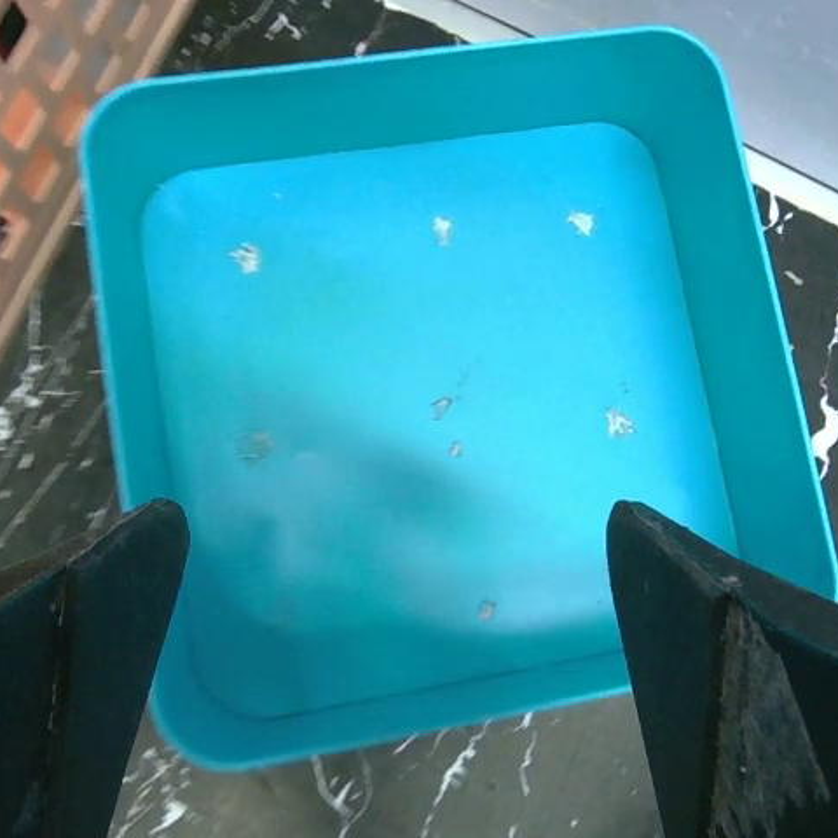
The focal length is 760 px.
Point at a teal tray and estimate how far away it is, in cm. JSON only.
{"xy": [442, 323], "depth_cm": 25.9}
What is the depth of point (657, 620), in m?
0.119
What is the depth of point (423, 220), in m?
0.263
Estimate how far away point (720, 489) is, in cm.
26.0
